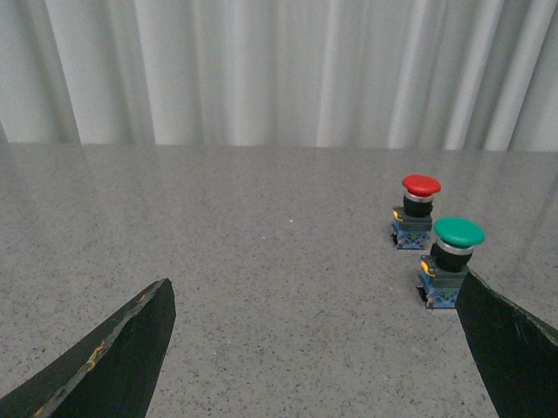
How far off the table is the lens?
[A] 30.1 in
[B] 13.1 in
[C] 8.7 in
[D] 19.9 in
C
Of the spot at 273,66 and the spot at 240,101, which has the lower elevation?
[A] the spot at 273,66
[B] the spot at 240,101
B
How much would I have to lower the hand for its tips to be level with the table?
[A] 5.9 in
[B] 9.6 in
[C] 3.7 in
A
